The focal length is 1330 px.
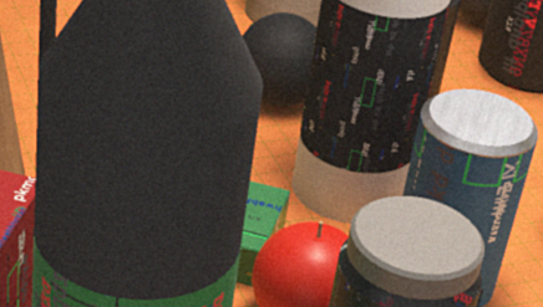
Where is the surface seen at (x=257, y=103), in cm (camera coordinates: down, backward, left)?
(-1.9, -51.2, 0.6)

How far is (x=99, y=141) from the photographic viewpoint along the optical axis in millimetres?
488

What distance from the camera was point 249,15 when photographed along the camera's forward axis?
105.8 cm

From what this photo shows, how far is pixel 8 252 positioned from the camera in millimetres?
597

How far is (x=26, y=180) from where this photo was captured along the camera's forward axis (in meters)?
0.63

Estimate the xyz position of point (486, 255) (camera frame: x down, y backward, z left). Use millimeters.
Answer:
(58, -759, -123)

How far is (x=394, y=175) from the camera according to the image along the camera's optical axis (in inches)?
32.95

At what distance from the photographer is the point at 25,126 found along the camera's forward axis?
896 millimetres

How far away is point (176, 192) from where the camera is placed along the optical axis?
500mm

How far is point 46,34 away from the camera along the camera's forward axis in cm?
68.1
